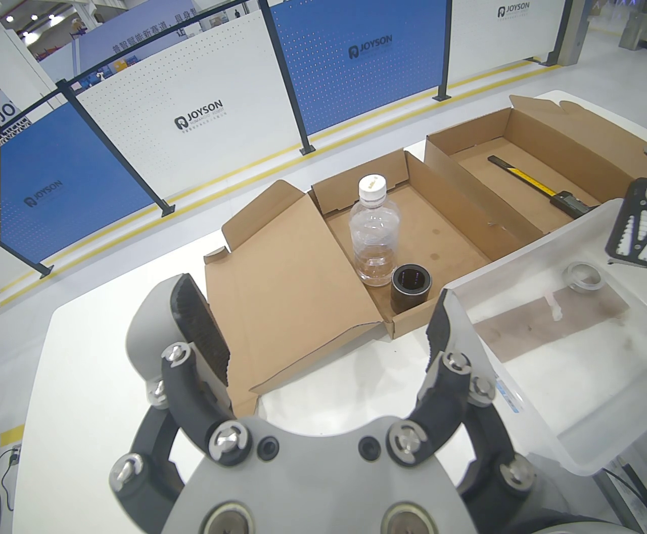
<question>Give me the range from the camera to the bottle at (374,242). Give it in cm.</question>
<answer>~31.3 centimetres</answer>
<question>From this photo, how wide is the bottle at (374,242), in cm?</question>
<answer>~6.5 centimetres</answer>
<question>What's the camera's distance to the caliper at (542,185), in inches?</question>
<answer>~16.8 inches</answer>
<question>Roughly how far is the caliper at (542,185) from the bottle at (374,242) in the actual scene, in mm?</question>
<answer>~388 millimetres</answer>
